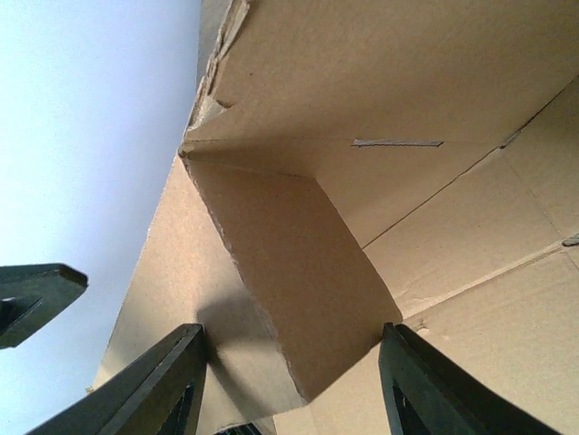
So how far away from us is the point at (x=188, y=35) in this picture?
[A] 15.9 cm
[B] 41.4 cm
[C] 66.7 cm
[D] 25.6 cm
C
Please determine whether the point at (x=370, y=82) is closer to the camera than the point at (x=132, y=235).
[A] No
[B] Yes
B
Is the point at (x=349, y=342) less than 13 cm from the camera?
[A] No
[B] Yes
B
Say how far the point at (x=188, y=35) is from the point at (x=26, y=90).
[A] 18.5 cm
[B] 29.1 cm
B
camera to the point at (x=50, y=129) distance pls
[A] 5.9 cm
[B] 12.5 cm
[C] 56.3 cm
[D] 26.5 cm
C
Is the point at (x=138, y=113) less than 100 cm from the camera?
[A] No
[B] Yes
B
Estimate the distance between the camera and the point at (x=26, y=90).
[A] 54.2 cm
[B] 13.8 cm
[C] 27.3 cm
A
